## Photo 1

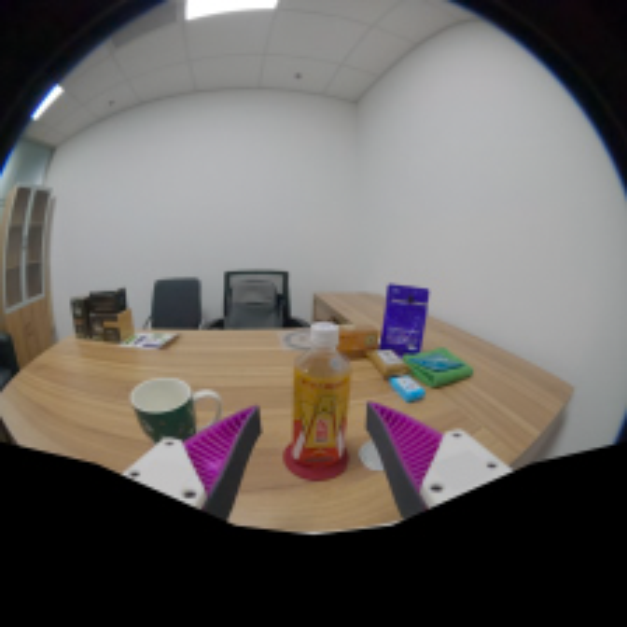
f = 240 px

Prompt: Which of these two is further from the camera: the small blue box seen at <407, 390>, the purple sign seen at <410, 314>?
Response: purple sign

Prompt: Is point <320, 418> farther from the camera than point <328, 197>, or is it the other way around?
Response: point <328, 197>

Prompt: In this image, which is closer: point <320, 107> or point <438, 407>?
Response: point <438, 407>

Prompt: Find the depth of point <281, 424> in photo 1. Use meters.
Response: 0.358

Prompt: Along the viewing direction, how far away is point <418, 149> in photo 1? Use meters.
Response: 1.074

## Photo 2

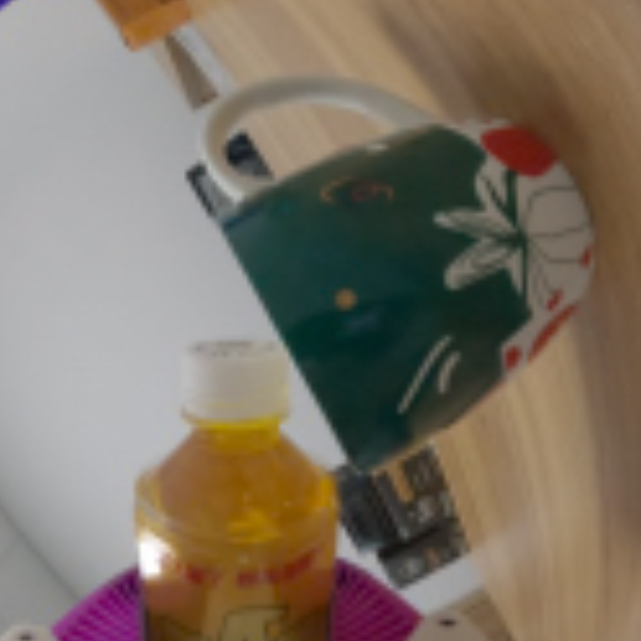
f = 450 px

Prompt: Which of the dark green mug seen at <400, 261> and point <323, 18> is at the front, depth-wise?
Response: dark green mug seen at <400, 261>

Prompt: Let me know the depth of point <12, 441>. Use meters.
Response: 1.619

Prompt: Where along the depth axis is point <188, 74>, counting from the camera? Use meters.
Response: 1.045

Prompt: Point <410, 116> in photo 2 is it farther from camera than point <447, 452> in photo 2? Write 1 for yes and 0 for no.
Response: 0

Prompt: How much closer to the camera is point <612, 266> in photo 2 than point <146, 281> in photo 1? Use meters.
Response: 1.441

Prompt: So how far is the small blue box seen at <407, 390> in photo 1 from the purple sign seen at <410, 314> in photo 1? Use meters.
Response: 0.259

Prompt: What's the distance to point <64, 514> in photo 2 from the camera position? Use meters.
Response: 1.694

